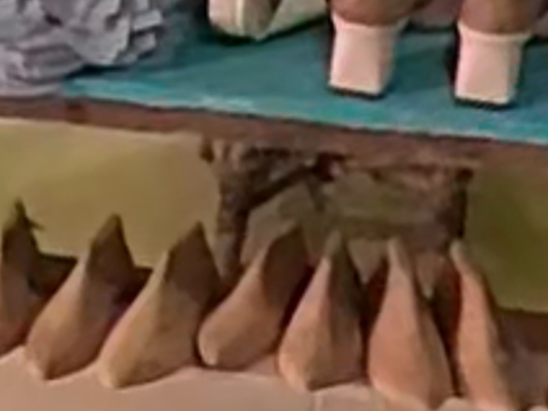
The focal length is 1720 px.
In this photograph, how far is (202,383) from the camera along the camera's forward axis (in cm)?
176.4

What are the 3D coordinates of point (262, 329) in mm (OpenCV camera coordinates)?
(-11, 118, 1631)

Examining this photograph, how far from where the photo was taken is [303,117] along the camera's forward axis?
1.362 m

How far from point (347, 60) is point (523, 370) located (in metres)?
0.430

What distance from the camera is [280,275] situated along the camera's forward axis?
5.575 feet

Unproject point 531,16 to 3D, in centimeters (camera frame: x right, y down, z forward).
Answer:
(21.1, -15.5, 143.6)

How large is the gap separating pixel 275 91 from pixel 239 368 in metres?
0.393

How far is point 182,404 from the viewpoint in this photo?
178.2 centimetres

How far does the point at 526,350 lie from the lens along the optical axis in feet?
5.471

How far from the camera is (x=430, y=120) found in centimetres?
136.5

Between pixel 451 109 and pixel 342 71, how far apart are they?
0.091 metres

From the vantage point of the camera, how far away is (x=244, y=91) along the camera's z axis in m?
1.366

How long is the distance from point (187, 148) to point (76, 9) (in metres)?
0.759

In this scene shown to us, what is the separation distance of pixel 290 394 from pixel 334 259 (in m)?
0.165

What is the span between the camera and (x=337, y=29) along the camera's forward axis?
1.377 m

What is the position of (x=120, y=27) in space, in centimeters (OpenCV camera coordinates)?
(-12.4, -14.4, 138.6)

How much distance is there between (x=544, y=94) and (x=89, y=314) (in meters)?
0.517

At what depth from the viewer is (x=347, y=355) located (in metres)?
1.653
